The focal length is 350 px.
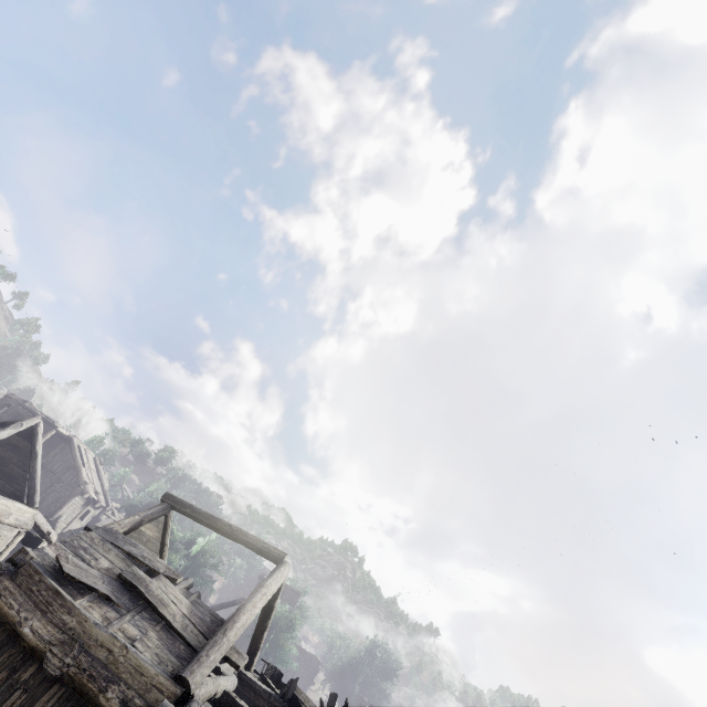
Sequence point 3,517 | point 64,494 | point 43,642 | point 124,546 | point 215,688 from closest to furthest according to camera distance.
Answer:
1. point 43,642
2. point 215,688
3. point 124,546
4. point 3,517
5. point 64,494

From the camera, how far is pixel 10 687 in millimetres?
6242

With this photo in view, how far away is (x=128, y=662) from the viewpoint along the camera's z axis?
662cm

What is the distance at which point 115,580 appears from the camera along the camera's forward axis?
820 cm

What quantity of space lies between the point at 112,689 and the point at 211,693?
7.98ft

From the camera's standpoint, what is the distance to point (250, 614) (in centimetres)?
877

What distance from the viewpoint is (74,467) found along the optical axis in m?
32.2

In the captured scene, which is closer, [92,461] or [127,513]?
[92,461]

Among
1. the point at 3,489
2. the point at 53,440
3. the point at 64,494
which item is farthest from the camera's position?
the point at 53,440

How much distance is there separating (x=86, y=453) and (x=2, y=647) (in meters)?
35.6

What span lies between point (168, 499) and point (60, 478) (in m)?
27.5

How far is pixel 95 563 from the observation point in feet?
27.7

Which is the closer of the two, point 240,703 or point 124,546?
point 240,703

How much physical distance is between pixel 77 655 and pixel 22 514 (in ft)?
43.4

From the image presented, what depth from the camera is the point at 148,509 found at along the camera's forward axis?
11.7 m

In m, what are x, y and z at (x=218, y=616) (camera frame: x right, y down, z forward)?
(-3.36, 6.55, 8.79)

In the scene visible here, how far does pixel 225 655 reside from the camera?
782cm

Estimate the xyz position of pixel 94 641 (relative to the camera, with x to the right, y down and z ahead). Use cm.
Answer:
(-497, 552, 678)

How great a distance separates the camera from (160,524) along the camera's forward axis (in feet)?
41.0

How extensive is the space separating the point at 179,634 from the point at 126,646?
1163 mm

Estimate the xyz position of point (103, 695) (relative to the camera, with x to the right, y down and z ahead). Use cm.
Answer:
(-440, 601, 622)

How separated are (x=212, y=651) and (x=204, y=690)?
74 cm

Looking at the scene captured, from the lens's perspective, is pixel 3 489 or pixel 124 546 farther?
pixel 3 489
